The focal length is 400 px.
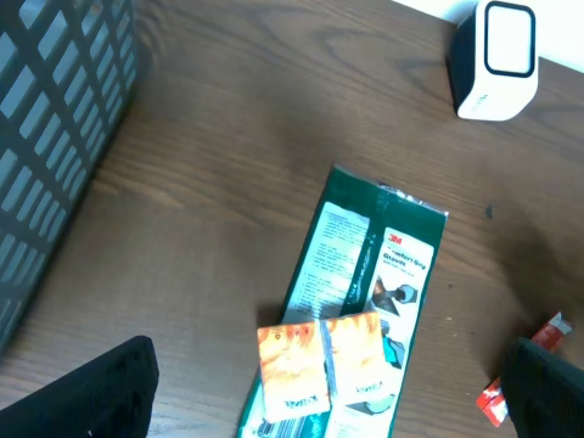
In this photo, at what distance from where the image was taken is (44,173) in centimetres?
27.7

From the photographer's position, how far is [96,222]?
379mm

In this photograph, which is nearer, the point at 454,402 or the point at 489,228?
the point at 454,402

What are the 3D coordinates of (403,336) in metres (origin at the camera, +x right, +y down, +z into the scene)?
(0.111, 0.117, 0.386)

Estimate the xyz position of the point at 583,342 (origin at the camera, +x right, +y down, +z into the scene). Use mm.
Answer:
(340, 145, 429)

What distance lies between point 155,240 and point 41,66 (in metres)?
0.188

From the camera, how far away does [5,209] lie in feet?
0.810

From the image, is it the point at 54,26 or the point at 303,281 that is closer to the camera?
the point at 54,26

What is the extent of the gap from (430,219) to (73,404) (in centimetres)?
41.2

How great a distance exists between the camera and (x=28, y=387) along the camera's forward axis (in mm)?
333

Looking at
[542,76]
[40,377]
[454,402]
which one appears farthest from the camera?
[542,76]

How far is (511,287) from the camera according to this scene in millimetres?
433

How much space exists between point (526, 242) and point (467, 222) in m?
0.081

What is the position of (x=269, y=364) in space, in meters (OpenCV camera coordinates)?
(-0.018, 0.122, 0.333)

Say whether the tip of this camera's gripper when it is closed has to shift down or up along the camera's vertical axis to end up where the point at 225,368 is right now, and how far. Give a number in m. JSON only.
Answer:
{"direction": "down", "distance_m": 0.100}

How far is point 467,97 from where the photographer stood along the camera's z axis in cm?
45.3

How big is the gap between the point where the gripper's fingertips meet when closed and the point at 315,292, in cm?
29.1

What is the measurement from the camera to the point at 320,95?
1.510 feet

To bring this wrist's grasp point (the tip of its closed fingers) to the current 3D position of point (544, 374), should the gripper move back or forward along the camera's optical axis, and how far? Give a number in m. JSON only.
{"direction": "back", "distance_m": 0.021}

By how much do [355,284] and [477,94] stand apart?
0.880ft

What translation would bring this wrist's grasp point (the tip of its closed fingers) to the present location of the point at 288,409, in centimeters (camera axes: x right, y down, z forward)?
(-1.0, 12.2, 22.9)

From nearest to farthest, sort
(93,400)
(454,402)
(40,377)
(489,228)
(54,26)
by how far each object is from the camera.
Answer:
(93,400), (54,26), (40,377), (454,402), (489,228)

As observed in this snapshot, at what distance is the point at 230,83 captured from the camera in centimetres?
44.5

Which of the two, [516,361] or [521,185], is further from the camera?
[521,185]

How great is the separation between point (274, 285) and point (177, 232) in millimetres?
105

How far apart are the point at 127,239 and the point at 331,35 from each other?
0.336 m

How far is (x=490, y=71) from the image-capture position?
17.14 inches
